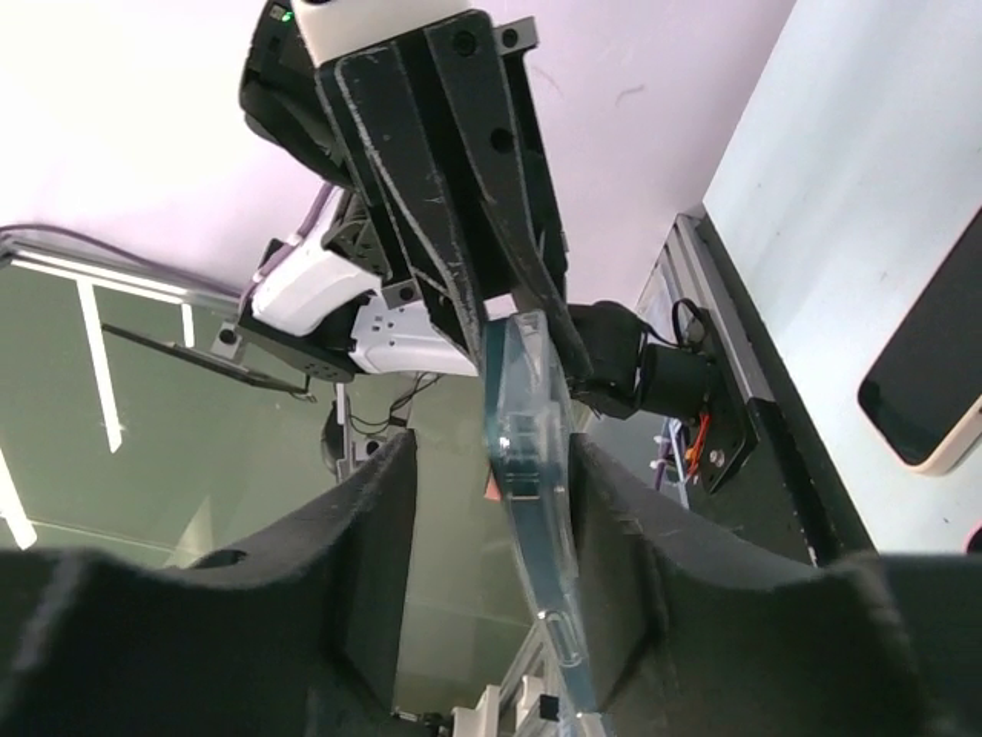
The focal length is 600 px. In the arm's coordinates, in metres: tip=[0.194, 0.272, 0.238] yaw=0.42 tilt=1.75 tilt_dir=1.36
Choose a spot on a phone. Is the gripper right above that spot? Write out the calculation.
Phone: at (922, 387)
Where the gripper would land: right of the image
Gap right in the image: about 0.037 m (measured in the arm's xy plane; from this camera angle, the point appears left of the landing spot)
Gap up in the image: about 0.142 m
Image right, in the arm's axes = (cos(yaw), sin(yaw)) = (cos(0.42), sin(0.42)) = (0.913, 0.408)
Image up, in the arm's axes = (-sin(yaw), cos(yaw)) = (-0.408, 0.913)
Move = gap right * image right + gap up * image up = 0.037 * (0.913, 0.408) + 0.142 * (-0.408, 0.913) = (-0.024, 0.145) m
Target = tip + move = (0.194, 0.272) + (-0.024, 0.145) = (0.170, 0.417) m
Length of the move = sqrt((-0.024)^2 + 0.145^2) = 0.147 m
Lined up (within 0.02 m)? 0.147 >= 0.02, so no
